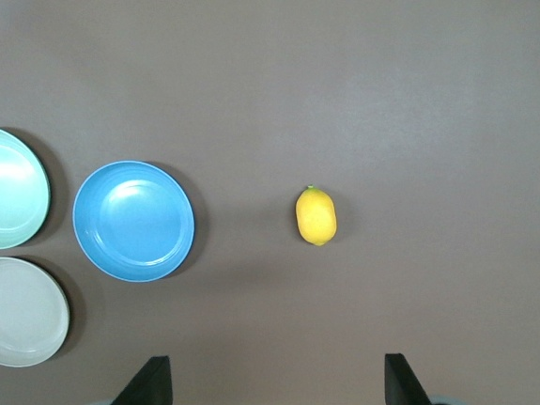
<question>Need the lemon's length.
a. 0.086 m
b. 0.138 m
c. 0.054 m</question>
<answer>a</answer>
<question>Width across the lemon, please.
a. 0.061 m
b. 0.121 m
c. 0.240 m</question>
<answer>a</answer>
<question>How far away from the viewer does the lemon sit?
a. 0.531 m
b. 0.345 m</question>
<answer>a</answer>
